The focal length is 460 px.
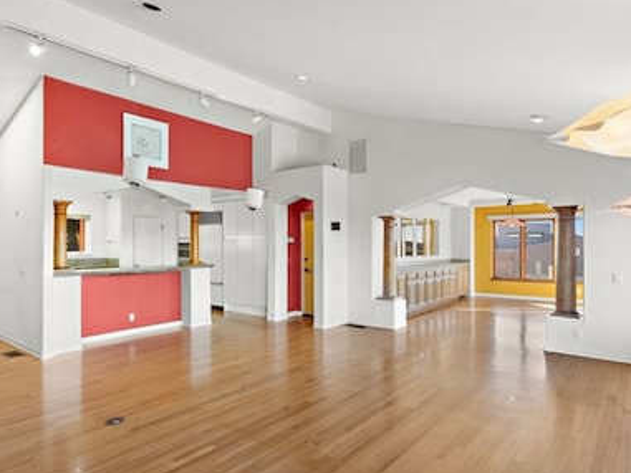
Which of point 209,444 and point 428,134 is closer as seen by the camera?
point 209,444

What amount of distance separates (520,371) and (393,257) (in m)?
3.14

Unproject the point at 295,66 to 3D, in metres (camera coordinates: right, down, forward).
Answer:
(-0.23, -1.88, 5.16)

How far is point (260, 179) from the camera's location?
29.0 ft

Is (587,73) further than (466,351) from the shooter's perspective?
No

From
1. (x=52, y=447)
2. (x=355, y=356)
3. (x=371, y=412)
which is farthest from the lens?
(x=355, y=356)

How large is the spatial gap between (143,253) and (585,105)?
672 cm

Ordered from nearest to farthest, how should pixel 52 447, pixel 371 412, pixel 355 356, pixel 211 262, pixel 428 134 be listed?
pixel 52 447
pixel 371 412
pixel 355 356
pixel 428 134
pixel 211 262

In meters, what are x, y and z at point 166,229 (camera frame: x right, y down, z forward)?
(-2.72, -0.14, 8.29)

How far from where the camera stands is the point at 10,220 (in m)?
6.44

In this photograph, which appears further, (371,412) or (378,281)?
(378,281)

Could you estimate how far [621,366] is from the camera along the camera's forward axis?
5792 mm

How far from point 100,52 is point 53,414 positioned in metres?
3.41

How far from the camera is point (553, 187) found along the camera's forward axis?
20.8 ft

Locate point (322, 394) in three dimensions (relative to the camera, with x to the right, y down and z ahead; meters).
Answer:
(0.05, 1.54, 4.52)

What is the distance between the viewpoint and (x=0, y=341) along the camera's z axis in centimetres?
658

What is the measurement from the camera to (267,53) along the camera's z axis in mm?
4809

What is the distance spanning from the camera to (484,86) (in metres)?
4.57

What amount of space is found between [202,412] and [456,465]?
208cm

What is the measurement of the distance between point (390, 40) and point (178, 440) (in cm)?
351

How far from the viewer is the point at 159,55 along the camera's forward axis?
5.09 metres

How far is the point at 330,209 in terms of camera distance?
8092 millimetres

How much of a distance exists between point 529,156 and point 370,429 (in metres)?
4.58
